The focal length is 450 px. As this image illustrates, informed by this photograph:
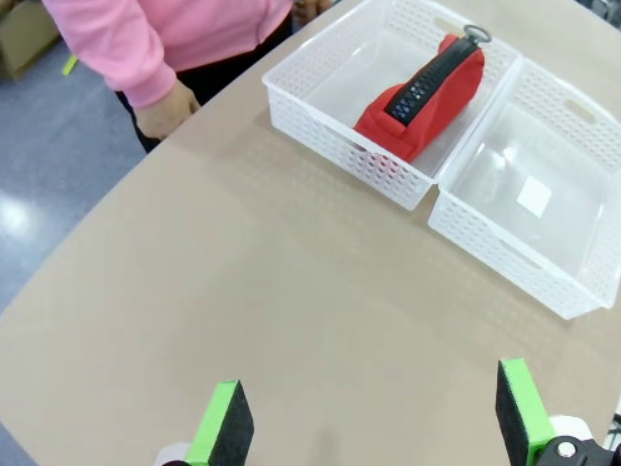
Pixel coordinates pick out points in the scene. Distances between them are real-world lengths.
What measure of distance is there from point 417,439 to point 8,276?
149.1 cm

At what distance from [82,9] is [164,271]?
316mm

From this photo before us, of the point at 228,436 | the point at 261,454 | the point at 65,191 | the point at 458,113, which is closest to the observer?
the point at 228,436

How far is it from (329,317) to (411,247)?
0.385 feet

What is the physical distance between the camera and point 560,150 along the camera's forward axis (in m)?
0.56

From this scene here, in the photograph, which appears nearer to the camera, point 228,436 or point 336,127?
point 228,436

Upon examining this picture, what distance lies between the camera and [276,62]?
22.97 inches

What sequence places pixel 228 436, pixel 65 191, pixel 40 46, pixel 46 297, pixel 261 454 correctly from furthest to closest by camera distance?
pixel 40 46 > pixel 65 191 > pixel 46 297 > pixel 261 454 > pixel 228 436

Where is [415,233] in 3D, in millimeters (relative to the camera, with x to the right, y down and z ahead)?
(112, 0, 478)

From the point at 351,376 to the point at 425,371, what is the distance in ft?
0.24

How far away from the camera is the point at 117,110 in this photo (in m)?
1.69

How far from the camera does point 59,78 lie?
1.77m

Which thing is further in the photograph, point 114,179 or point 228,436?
point 114,179

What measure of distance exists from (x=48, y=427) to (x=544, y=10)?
103.4 centimetres

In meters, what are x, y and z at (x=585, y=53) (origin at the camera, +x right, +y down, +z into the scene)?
(0.514, -0.348, 0.703)

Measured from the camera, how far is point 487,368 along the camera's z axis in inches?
16.26

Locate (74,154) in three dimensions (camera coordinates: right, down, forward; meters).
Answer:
(-0.907, -0.309, 1.573)

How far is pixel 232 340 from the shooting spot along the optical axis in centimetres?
40.6

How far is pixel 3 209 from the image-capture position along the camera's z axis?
56.90 inches

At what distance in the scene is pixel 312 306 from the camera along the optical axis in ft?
1.41

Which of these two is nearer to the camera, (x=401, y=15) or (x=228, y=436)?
(x=228, y=436)

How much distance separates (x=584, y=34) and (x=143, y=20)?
803 mm

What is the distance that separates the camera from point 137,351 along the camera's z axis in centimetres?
39.1
